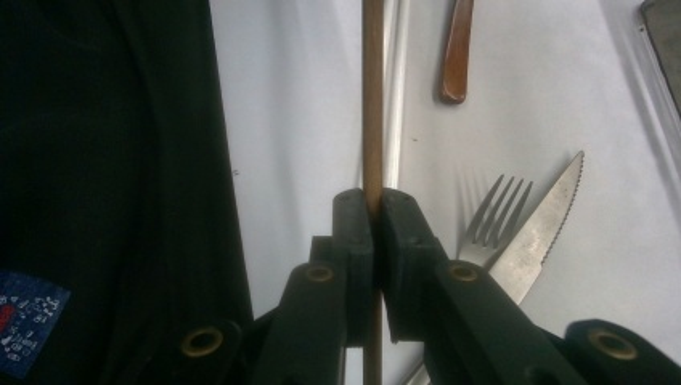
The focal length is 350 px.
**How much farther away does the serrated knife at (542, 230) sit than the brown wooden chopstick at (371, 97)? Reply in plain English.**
The serrated knife at (542, 230) is more remote from the camera than the brown wooden chopstick at (371, 97) by 3.7 inches.

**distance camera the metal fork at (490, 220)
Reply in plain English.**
The z-distance from the camera to the metal fork at (490, 220) is 7.4 inches.

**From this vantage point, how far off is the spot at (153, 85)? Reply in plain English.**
The spot at (153, 85) sits 8.3 inches from the camera.

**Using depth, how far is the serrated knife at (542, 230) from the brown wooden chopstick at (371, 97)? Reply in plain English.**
Straight-line distance, the serrated knife at (542, 230) to the brown wooden chopstick at (371, 97): 5.6 inches.

